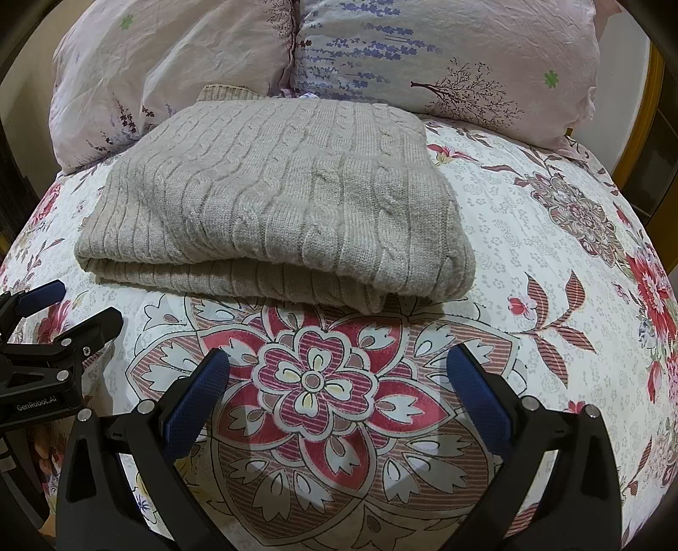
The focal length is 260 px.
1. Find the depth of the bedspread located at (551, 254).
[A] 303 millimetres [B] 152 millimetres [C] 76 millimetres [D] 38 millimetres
B
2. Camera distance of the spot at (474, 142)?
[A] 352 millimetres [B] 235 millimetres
B
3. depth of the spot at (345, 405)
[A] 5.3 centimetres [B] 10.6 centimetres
B
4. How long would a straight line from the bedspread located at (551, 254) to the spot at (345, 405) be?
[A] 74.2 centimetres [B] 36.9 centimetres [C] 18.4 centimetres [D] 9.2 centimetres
C
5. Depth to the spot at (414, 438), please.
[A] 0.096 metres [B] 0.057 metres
A
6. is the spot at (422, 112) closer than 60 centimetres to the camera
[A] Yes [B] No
A
